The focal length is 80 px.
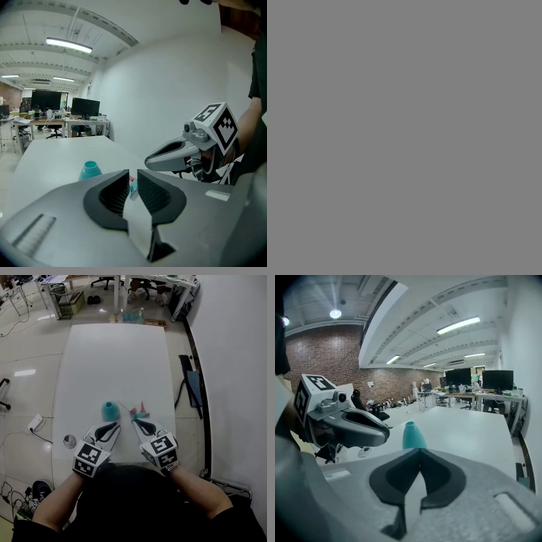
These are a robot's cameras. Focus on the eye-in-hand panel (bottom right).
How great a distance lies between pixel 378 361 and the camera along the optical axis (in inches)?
168.72

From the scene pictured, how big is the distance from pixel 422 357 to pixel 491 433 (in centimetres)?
559.1

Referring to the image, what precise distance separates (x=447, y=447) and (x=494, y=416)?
1.501 feet

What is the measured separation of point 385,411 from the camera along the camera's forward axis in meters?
3.951

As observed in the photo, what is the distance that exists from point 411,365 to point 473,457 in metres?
6.368

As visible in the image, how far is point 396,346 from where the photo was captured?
116.84 inches

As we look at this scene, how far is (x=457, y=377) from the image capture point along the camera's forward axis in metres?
1.511

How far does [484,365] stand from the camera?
364.6 cm

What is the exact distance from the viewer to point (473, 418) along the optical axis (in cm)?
41.1

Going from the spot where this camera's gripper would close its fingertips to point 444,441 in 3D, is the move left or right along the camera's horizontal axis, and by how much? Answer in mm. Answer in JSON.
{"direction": "right", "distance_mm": 145}

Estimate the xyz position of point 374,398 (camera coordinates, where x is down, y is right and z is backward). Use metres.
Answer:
(-0.559, -1.975, -4.520)

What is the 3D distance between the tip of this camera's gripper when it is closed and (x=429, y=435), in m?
0.288

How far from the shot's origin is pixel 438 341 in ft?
8.113

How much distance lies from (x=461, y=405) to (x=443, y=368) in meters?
4.180

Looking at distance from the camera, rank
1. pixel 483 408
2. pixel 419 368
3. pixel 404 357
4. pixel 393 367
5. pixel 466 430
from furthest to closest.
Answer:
pixel 419 368 > pixel 393 367 > pixel 404 357 > pixel 483 408 > pixel 466 430

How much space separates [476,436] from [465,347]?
4.701 m

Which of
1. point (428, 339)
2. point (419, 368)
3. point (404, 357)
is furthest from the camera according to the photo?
point (419, 368)

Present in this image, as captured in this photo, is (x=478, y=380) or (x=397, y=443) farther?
(x=478, y=380)

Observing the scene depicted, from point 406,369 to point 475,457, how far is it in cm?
622.0

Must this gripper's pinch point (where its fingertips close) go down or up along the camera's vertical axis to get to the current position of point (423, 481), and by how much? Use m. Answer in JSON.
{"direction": "down", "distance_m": 0.147}

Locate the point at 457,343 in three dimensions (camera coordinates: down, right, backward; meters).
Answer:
(-3.137, 2.215, -2.649)

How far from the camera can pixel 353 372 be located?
3678 mm

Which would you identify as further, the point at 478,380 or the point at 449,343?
the point at 449,343

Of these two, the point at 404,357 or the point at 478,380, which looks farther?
the point at 404,357

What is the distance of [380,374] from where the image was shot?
4.540m

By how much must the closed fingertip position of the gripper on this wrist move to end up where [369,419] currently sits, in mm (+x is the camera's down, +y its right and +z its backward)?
(-30, -97, -65)

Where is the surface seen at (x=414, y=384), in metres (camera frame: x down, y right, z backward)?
(-1.884, 0.399, -5.960)
